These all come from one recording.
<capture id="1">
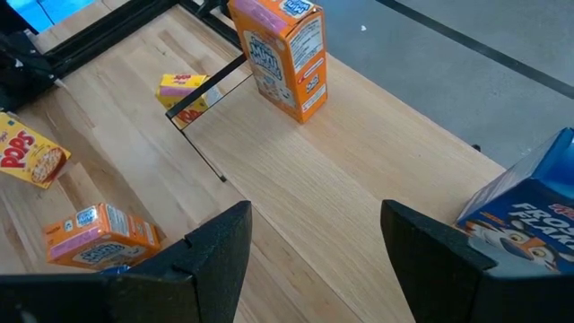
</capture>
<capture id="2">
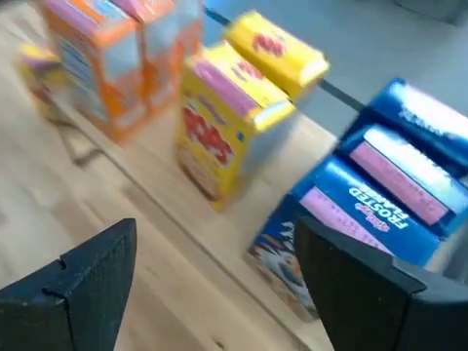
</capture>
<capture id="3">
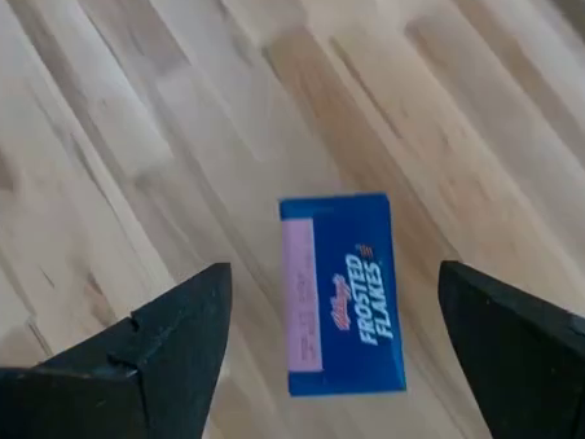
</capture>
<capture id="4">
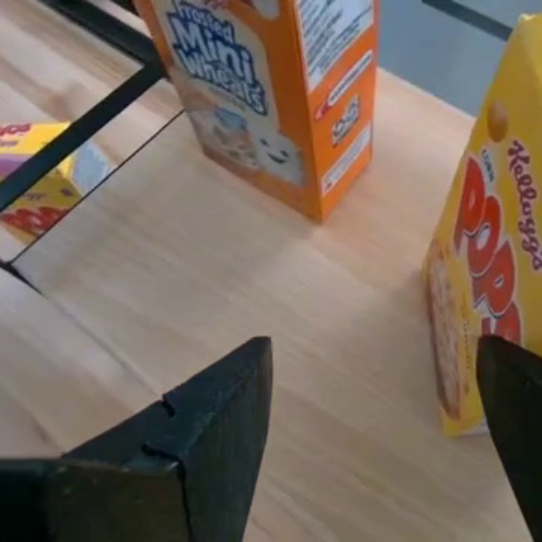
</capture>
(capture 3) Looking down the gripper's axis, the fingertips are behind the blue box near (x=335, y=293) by 1.4 inches.
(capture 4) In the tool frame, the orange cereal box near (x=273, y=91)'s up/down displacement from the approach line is 2.2 inches up.
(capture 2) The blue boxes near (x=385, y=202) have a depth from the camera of 6.8 inches.
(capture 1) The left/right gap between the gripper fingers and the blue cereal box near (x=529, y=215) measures 5.1 inches right.
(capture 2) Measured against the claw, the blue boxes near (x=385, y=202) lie right.
